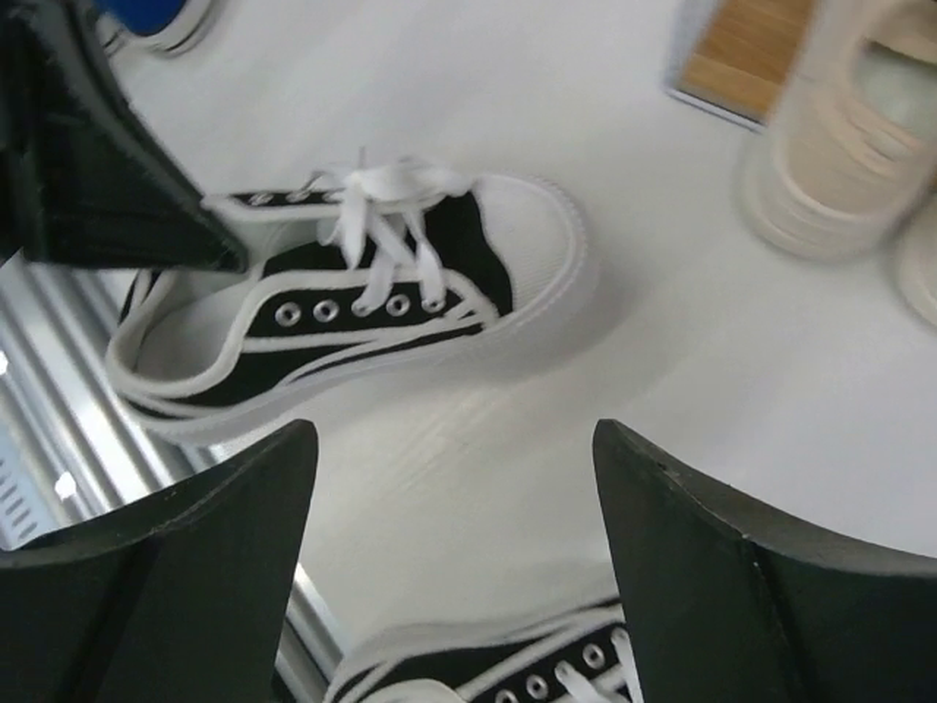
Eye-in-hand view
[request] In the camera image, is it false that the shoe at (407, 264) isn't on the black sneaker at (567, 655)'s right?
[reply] No.
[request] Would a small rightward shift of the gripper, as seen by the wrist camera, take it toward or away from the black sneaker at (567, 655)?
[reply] Toward.
